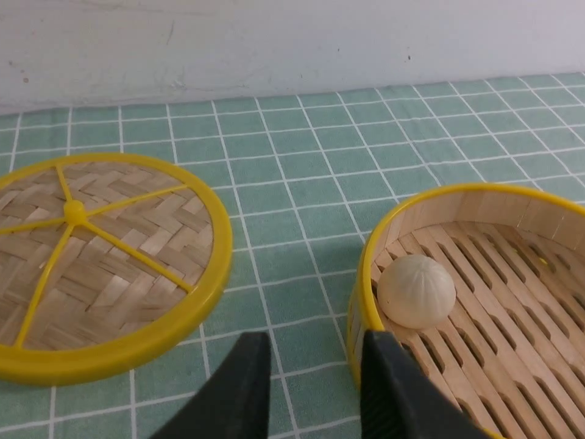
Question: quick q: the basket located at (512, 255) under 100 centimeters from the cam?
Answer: Yes

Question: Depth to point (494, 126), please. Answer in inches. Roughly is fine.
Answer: Roughly 25 inches

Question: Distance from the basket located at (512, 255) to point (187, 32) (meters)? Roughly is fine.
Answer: Roughly 0.38 meters

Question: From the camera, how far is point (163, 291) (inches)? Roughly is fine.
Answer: Roughly 16 inches

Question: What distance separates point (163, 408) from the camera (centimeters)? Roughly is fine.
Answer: Roughly 36 centimeters

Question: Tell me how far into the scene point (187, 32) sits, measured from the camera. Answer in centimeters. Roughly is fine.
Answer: Roughly 57 centimeters

